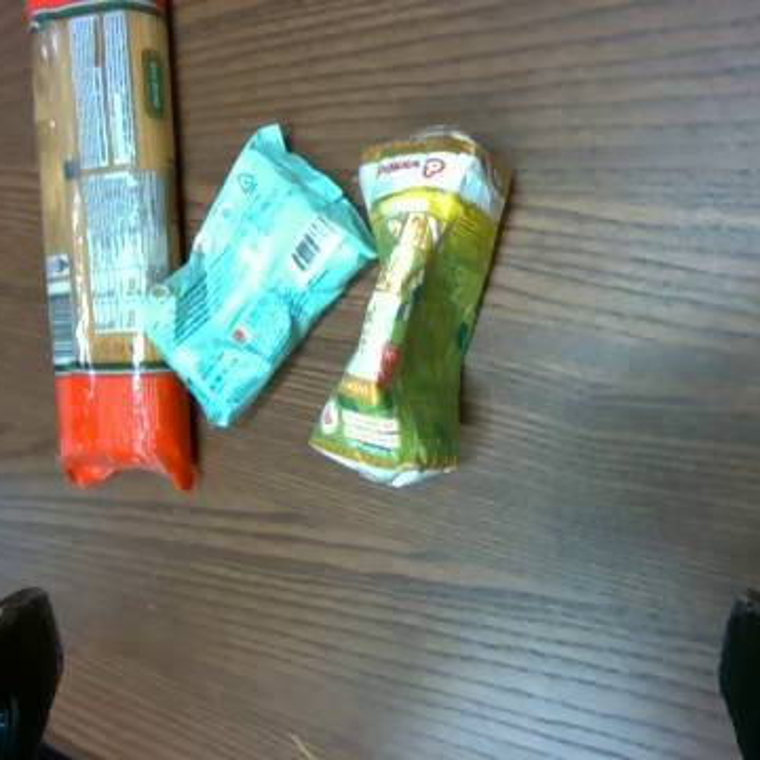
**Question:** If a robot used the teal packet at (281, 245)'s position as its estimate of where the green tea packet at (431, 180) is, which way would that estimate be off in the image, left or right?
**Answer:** left

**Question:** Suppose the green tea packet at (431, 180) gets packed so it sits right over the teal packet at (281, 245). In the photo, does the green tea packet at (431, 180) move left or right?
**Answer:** left

